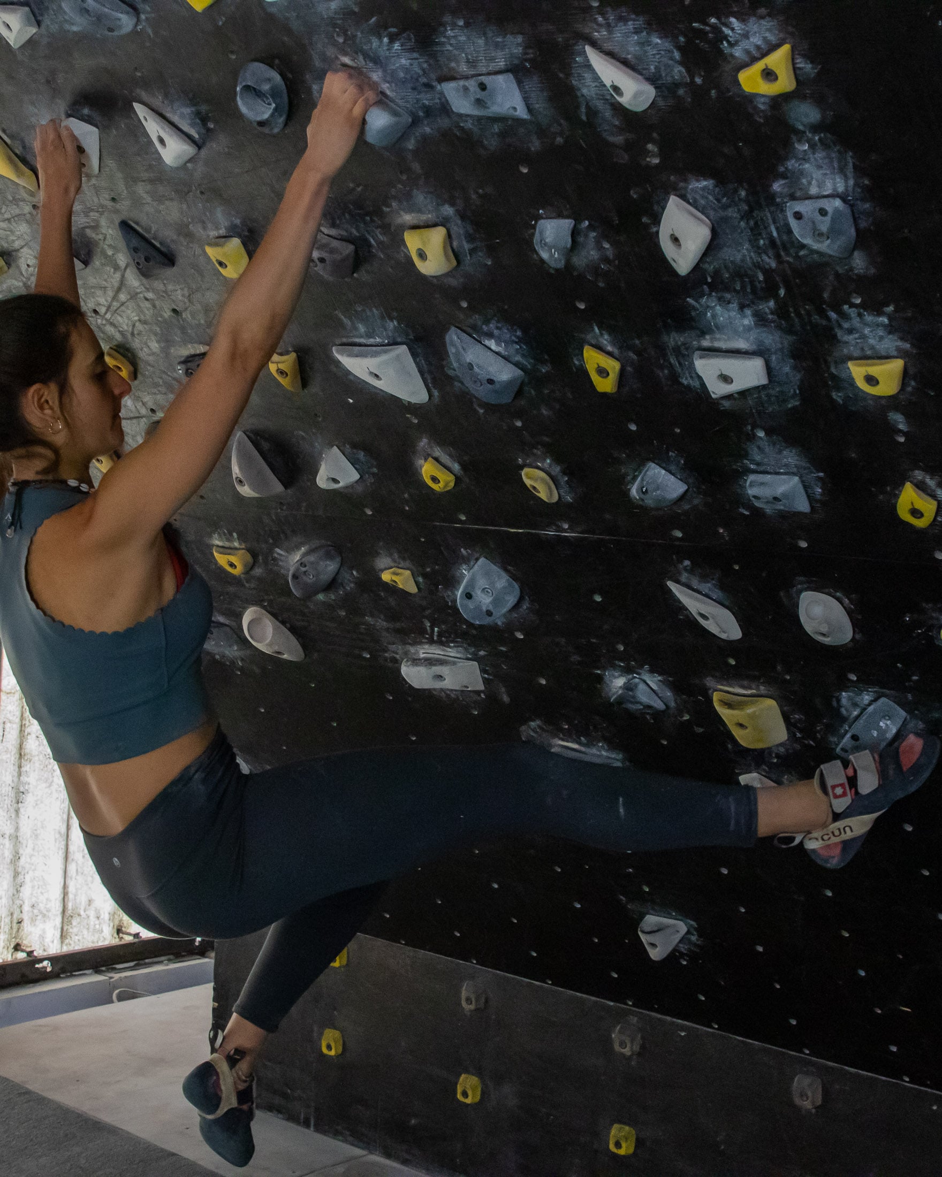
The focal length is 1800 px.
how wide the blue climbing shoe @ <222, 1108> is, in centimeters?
That'd be about 8.7 centimeters.

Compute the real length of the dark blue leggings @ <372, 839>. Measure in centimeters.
It's about 81.3 centimeters long.

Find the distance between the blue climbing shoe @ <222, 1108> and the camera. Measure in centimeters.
Roughly 272.6 centimeters.

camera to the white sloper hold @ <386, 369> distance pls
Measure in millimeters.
2388 millimeters or so.

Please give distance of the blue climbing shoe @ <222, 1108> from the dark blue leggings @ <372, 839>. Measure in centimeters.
I get 74.7 centimeters.

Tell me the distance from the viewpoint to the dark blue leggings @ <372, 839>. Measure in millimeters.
2211 millimeters.

